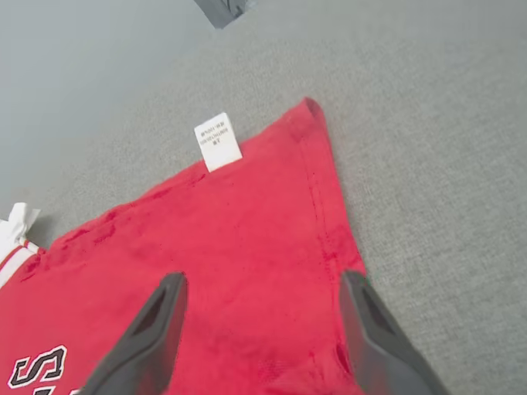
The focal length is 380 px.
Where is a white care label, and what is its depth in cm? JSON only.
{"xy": [215, 134], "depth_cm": 24.2}
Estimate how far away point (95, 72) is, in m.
0.659
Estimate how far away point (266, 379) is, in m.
0.180
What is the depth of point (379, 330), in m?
0.083
